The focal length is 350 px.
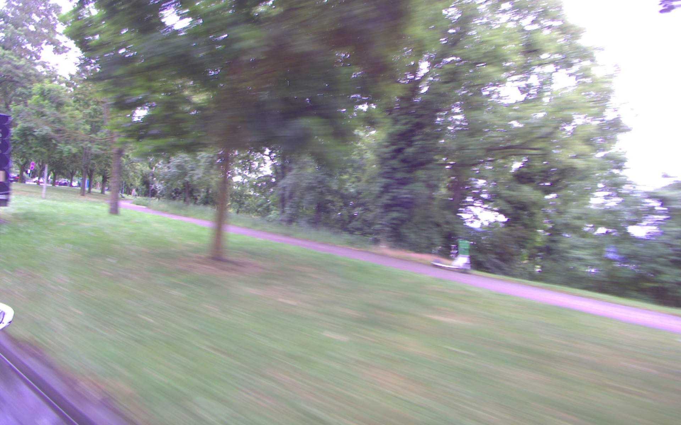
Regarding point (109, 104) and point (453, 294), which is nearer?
point (109, 104)

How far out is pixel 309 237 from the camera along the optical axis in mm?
17220

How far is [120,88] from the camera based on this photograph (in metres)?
4.77

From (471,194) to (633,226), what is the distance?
21.3 feet

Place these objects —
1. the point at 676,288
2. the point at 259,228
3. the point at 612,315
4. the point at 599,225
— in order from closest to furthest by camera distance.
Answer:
1. the point at 612,315
2. the point at 676,288
3. the point at 599,225
4. the point at 259,228

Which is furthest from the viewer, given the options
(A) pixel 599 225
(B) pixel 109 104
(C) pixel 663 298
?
(A) pixel 599 225

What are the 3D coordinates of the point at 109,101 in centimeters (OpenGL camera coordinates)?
(-389, 194, -587)

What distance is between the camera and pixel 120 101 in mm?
5837

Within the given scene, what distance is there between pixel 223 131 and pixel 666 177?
1817cm

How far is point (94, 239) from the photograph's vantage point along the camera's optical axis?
8179 mm

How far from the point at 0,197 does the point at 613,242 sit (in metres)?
21.2

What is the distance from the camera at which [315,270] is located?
25.6 ft

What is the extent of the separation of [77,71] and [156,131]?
2365 mm

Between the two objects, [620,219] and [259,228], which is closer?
[620,219]

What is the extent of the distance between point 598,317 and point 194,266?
25.6 feet

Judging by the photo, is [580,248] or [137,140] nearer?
[137,140]

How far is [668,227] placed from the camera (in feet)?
40.2

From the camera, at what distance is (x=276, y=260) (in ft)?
26.9

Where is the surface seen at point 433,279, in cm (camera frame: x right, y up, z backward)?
(229, -140, -879)

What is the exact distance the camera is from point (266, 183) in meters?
25.1

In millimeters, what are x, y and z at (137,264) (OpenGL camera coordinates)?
(-3645, -729, -6244)

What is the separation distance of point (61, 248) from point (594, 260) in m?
16.8

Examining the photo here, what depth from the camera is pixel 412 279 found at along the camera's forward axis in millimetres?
8446
